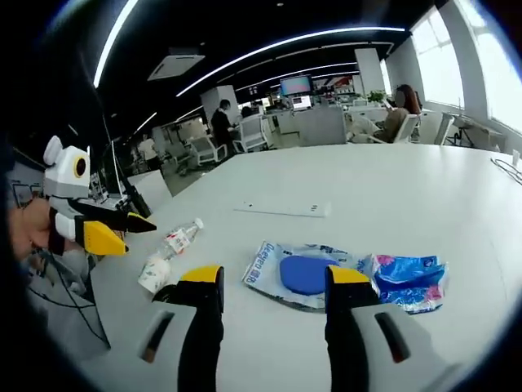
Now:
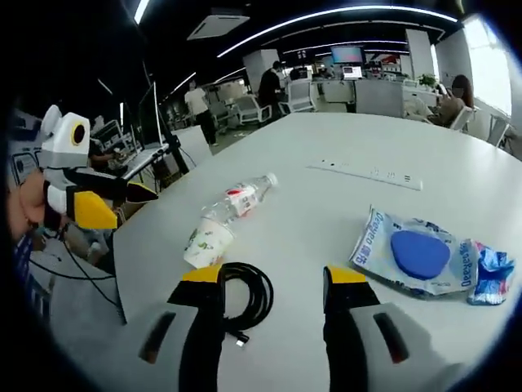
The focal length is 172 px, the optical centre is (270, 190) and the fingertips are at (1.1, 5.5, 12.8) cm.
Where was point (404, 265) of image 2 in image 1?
[287, 283]
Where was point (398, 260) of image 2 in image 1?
[283, 280]
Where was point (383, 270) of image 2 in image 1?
[268, 288]
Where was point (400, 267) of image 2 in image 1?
[284, 285]
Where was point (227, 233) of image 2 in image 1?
[166, 265]
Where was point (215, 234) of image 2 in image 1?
[156, 266]
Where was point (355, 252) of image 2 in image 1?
[245, 275]
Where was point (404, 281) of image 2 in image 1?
[286, 296]
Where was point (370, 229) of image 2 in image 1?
[259, 257]
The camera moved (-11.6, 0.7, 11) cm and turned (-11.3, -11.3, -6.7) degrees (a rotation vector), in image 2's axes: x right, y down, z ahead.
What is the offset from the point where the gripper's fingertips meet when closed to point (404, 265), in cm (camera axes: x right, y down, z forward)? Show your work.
Same point in image 1: (287, 283)
Lens distortion: too large to triangulate
Depth by eye: about 16.3 cm
Right of the camera: about 18.3 cm
Down from the camera: about 10.2 cm
Offset = (right, down, depth) - fingertips = (18.3, 10.2, 16.3) - (1.1, 5.5, 12.8) = (17.2, 4.7, 3.5) cm
Would closing now pinch that exact spot? no
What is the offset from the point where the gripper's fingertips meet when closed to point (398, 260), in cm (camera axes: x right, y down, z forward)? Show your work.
Same point in image 1: (283, 280)
Lens distortion: too large to triangulate
Depth by eye: about 17.3 cm
Right of the camera: about 17.7 cm
Down from the camera: about 9.8 cm
Offset = (right, down, depth) - fingertips = (17.7, 9.8, 17.3) - (1.1, 5.5, 12.8) = (16.6, 4.3, 4.5) cm
Would closing now pinch that exact spot? no
